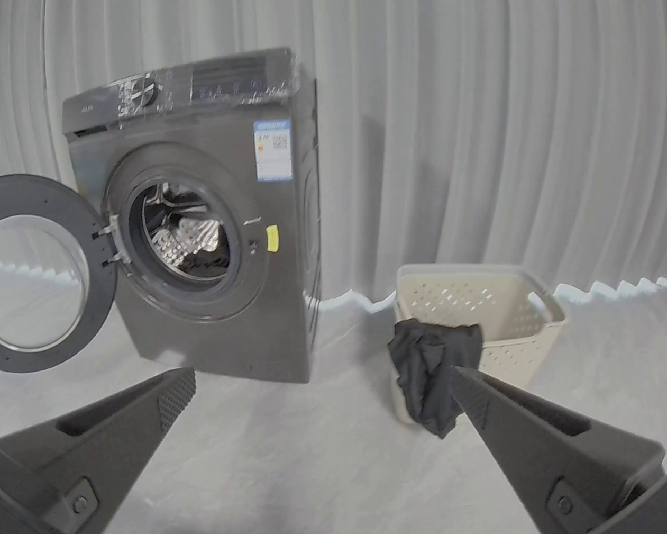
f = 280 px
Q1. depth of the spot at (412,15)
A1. around 61 cm

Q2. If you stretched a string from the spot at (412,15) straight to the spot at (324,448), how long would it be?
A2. around 123 cm

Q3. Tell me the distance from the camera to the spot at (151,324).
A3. around 72 cm

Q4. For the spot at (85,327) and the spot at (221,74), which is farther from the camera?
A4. the spot at (85,327)

